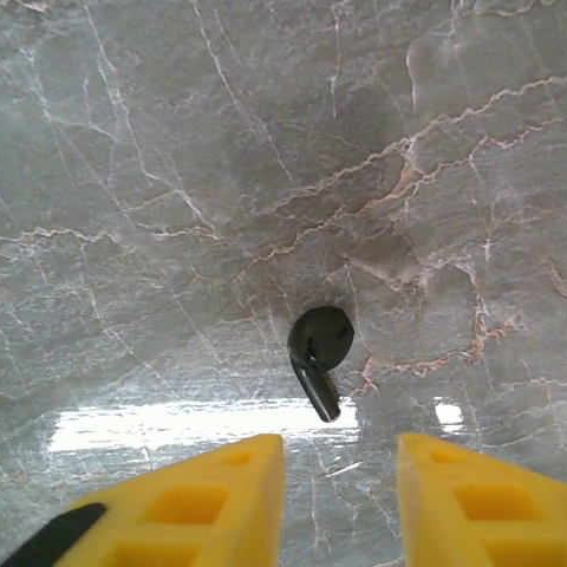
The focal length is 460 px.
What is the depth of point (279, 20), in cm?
10.0
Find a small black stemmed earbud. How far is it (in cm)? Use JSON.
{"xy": [319, 341], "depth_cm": 11.6}
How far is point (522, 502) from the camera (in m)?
0.068
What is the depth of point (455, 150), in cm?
11.0
